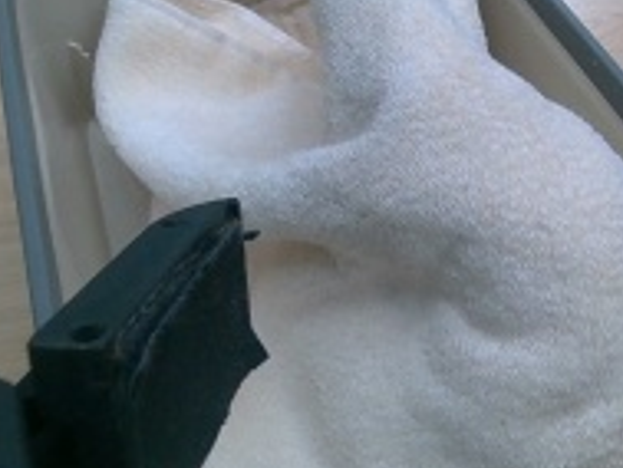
From the camera, how far is the surface at (x=611, y=166)? Answer in centimetres.
18.2

Checking: how far is the grey rectangular plastic tub at (x=18, y=54) from my camera right now? Answer in centimetres.
24.5

Is the cream terry-cloth towel at (x=456, y=252) located more distant from the camera compared to the surface at (x=107, y=37)? Yes or no?
No.

Measure how much further back the surface at (x=107, y=229) is relative to the surface at (x=357, y=387). Answer in centimetres.
11.0

What's the camera depth reading for the surface at (x=496, y=351)? Answer in centimetres.
17.4

i need the depth for the surface at (x=545, y=159)
Answer in centimetres.
17.3

camera to the surface at (x=509, y=84) distance pls
Answer in centimetres.
18.4

